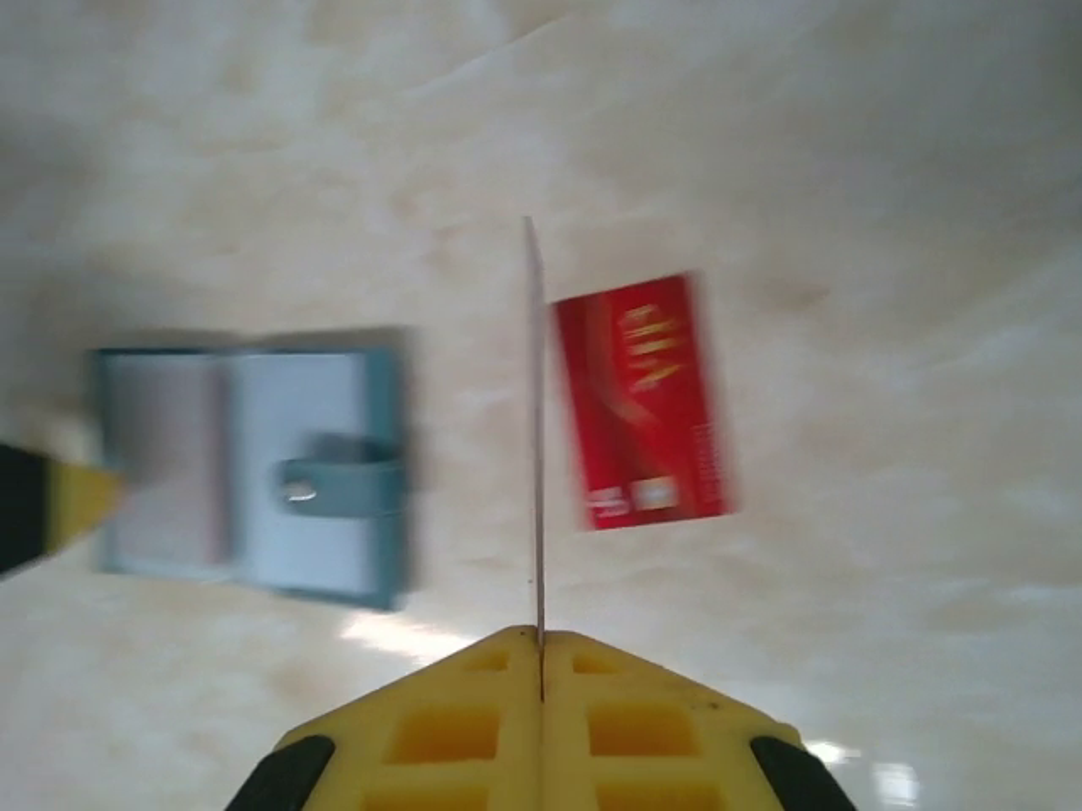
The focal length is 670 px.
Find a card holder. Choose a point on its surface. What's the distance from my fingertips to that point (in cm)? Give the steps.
Where the fingertips would meet: pixel (545, 663), depth ≈ 9.3 cm
Card holder: pixel (257, 460), depth ≈ 27.3 cm
Ahead = object depth - fingertip depth = 27.3 - 9.3 = 18.0 cm
Right of the fingertips ≈ -11.7 cm
Down from the fingertips ≈ -1.6 cm
Total distance = √(ahead² + right² + down²) = √(18.0² + (-11.7)² + (-1.6)²) = 21.5 cm
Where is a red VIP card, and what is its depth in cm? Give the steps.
Location: (629, 338)
Edges: (620, 290), (661, 521)
Size in pixels = √((661 - 620)² + (521 - 290)²) = 235 px
True size ≈ 8.5 cm
Distance = focal length · true size / size in pixels = 670 · 8.5 / 235 = 24.2 cm
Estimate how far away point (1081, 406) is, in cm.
20.1
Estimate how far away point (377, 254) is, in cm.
26.7
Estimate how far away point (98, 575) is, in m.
0.32
